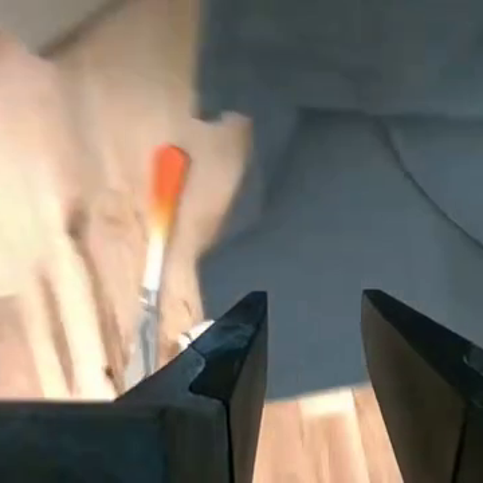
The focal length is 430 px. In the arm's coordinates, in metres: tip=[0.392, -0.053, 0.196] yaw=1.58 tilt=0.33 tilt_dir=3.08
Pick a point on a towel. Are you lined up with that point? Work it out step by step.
Towel: at (409, 228)
Going straight down, the gripper lands at: (280, 258)
Error right in the image ≈ 0.092 m
Error up in the image ≈ 0.022 m
Image right, in the arm's axes = (cos(yaw), sin(yaw)) = (cos(1.58), sin(1.58)) = (-0.009, 1.000)
Image up, in the arm's axes = (-sin(yaw), cos(yaw)) = (-1.000, -0.009)
Move = error right · image right + error up · image up = 0.092 · (-0.009, 1.000) + 0.022 · (-1.000, -0.009) = (-0.023, 0.092) m
Goal = tip + move = (0.392, -0.053) + (-0.023, 0.092) = (0.369, 0.039) m
Length of the move = √((-0.023)² + 0.092²) = 0.095 m
Lined up (within 0.02 m)? 0.095 ≥ 0.02, so no
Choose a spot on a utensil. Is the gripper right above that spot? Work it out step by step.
Utensil: at (157, 234)
Going straight down, the gripper lands at: (280, 258)
Error right in the image ≈ -0.087 m
Error up in the image ≈ 0.017 m
Image right, in the arm's axes = (cos(yaw), sin(yaw)) = (cos(1.58), sin(1.58)) = (-0.009, 1.000)
Image up, in the arm's axes = (-sin(yaw), cos(yaw)) = (-1.000, -0.009)
Move = error right · image right + error up · image up = -0.087 · (-0.009, 1.000) + 0.017 · (-1.000, -0.009) = (-0.016, -0.087) m
Goal = tip + move = (0.392, -0.053) + (-0.016, -0.087) = (0.376, -0.140) m
Length of the move = √((-0.016)² + (-0.087)²) = 0.088 m
Lined up (within 0.02 m)? 0.088 ≥ 0.02, so no
